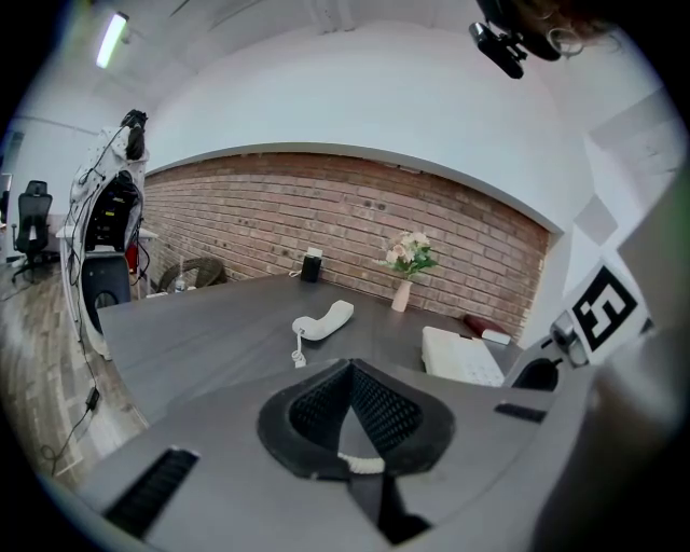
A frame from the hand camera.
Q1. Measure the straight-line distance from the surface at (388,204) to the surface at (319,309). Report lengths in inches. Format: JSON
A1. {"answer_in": 24.6}

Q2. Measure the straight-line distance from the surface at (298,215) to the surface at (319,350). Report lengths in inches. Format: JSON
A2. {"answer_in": 31.0}

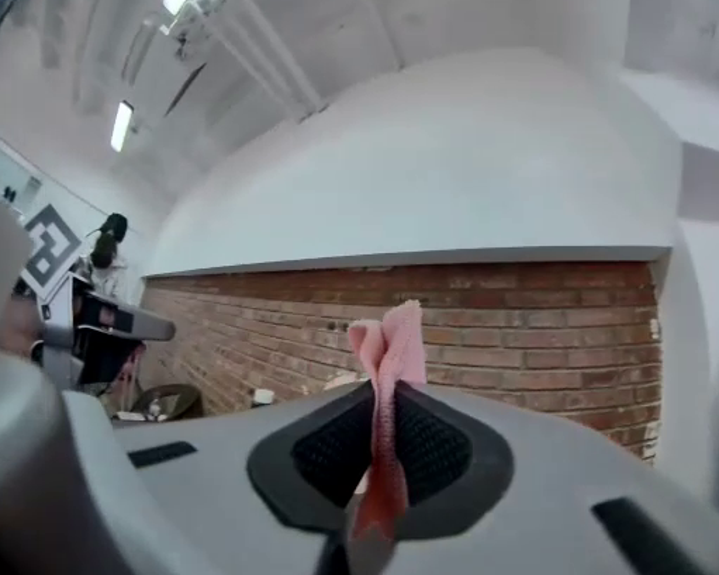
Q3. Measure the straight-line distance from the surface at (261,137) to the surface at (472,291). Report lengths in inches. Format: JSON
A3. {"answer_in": 98.8}

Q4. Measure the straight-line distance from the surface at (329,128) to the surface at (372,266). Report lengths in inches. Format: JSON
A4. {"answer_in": 40.6}

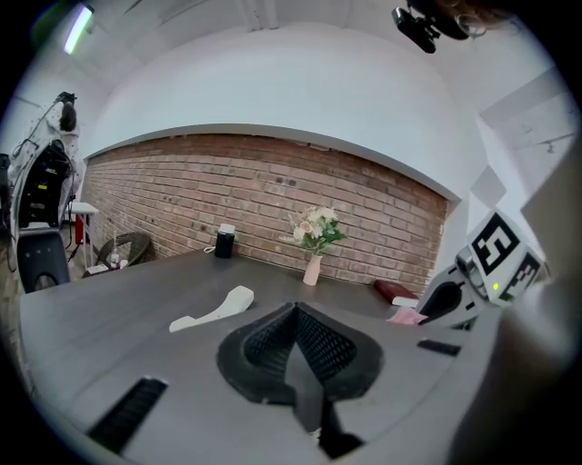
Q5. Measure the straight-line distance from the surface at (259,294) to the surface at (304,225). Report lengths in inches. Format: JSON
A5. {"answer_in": 10.5}

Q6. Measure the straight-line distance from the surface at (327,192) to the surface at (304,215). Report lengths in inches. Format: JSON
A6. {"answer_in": 11.0}

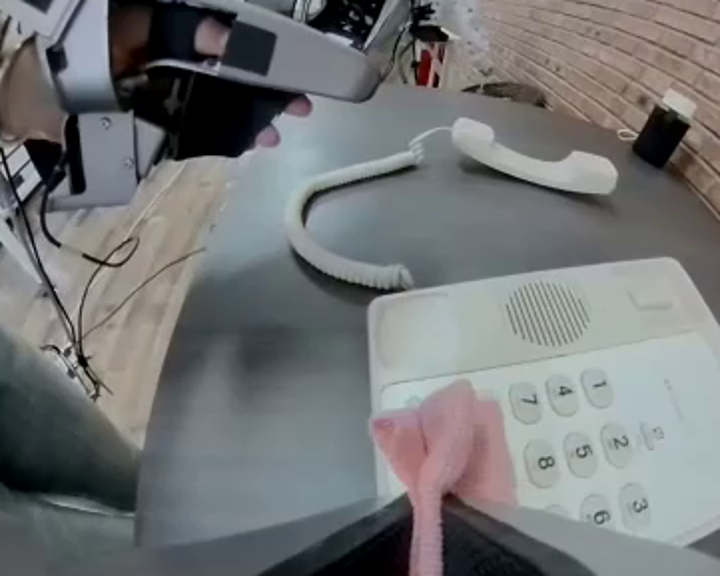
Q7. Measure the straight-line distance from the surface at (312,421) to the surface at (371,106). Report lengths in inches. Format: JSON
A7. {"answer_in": 18.8}

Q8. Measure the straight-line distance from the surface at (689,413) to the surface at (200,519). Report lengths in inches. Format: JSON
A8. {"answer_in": 9.9}

